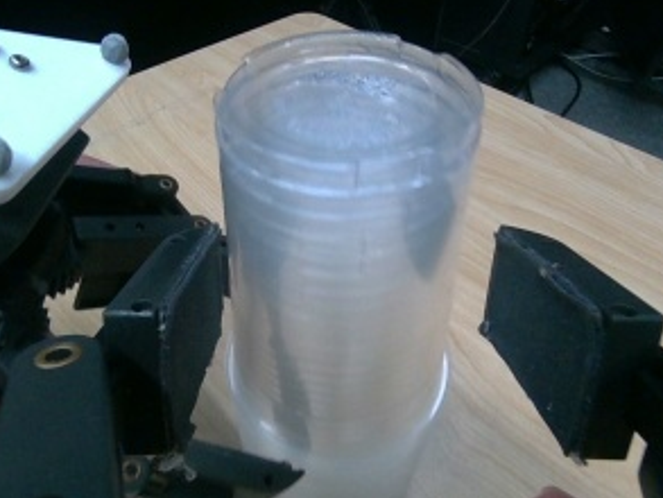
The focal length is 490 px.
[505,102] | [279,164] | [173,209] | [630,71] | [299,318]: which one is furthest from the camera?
[630,71]

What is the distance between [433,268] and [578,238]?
265mm

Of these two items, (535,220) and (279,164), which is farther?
(535,220)

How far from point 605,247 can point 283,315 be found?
0.289 m

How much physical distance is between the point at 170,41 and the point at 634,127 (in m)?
1.332

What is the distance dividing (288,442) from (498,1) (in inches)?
56.97

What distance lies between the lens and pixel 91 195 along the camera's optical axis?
162 mm

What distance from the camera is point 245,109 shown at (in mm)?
94

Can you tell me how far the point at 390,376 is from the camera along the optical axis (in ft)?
0.400

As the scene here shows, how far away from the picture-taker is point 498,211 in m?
0.348

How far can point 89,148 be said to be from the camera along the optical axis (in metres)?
0.390

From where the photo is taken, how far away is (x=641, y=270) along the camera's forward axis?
0.314 m

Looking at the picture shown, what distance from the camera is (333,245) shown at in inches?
3.64

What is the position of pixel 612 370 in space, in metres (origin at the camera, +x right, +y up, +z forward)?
(0.040, -0.017, 0.072)

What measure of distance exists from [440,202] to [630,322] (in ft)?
0.127

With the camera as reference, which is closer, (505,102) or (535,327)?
(535,327)

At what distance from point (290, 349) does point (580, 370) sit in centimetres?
6.1

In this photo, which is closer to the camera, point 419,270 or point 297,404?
point 419,270

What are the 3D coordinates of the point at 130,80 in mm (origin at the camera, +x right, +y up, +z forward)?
(-197, 165, 467)

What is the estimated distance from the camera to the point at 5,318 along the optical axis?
120mm

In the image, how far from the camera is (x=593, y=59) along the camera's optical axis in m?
1.755

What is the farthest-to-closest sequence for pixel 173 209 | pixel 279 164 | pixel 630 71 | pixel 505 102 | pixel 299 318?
1. pixel 630 71
2. pixel 505 102
3. pixel 173 209
4. pixel 299 318
5. pixel 279 164

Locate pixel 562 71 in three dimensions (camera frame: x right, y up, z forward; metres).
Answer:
(0.805, 0.622, 1.742)
